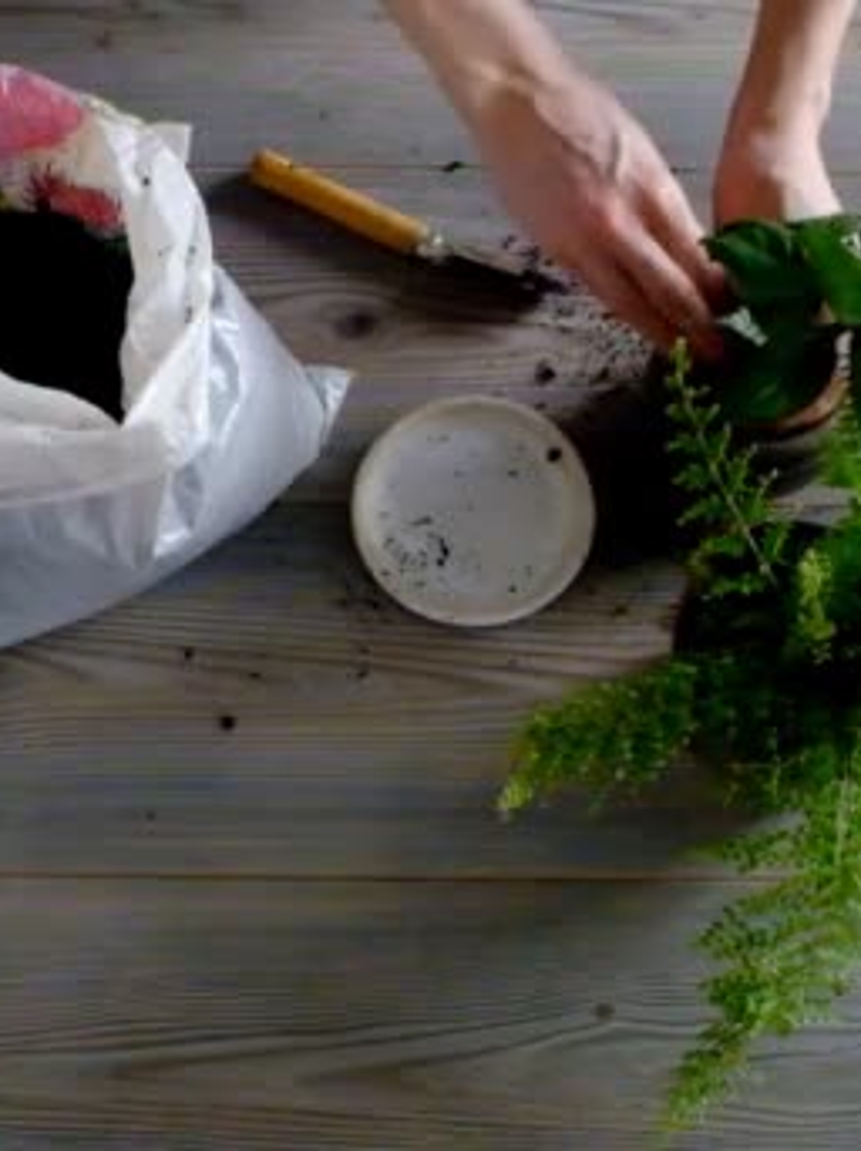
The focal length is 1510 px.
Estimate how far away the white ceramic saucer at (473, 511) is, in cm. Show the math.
Endpoints: (349, 511), (596, 511)
Real size ≈ 14.6 cm
Size in pixels = 596 - 349 = 247 px
Distance = focal length · real size / size in pixels = 1510 · 14.6 / 247 = 89.3 cm
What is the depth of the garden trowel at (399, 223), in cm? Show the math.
Endpoints: (248, 161), (560, 285)
Real size ≈ 20.4 cm
Size in pixels = √((560 - 248)² + (285 - 161)²) = 336 px
Distance = focal length · real size / size in pixels = 1510 · 20.4 / 336 = 91.7 cm
